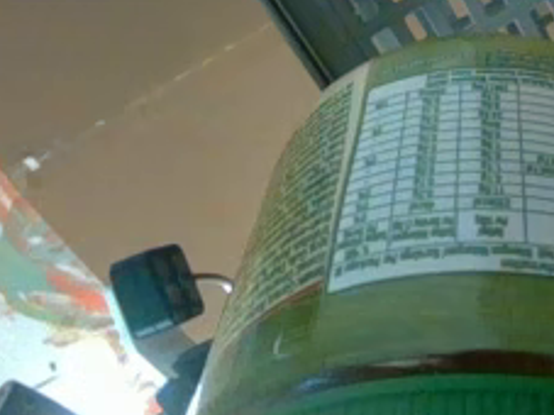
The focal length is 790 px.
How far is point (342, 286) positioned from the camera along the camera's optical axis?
0.272 ft

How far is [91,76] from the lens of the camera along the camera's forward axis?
971 millimetres

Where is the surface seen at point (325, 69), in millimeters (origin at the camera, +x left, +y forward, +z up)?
(-30, 468, 80)

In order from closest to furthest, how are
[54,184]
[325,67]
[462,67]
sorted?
[462,67] < [325,67] < [54,184]

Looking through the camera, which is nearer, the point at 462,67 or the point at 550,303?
the point at 550,303

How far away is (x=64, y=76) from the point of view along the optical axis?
0.971m

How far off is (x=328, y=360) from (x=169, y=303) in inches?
14.76

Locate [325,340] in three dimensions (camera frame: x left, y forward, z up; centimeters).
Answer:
(-0.5, 7.8, -1.3)

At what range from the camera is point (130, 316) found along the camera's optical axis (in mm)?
441

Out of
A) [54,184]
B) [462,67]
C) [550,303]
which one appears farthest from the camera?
[54,184]

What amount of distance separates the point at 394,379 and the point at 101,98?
3.100ft

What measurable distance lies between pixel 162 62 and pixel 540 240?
91.4cm

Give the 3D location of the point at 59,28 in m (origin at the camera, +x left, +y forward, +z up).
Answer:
(0.228, 0.947, 0.197)

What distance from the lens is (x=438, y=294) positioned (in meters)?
0.076

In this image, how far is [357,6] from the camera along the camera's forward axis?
466mm

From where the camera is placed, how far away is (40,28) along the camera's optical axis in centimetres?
94.7

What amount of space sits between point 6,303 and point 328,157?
3.726 meters

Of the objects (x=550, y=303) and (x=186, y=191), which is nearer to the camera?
(x=550, y=303)

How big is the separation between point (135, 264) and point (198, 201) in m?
0.596

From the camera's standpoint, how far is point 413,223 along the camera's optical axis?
85 millimetres

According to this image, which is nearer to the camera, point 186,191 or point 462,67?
point 462,67

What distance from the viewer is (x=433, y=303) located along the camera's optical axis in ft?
0.249
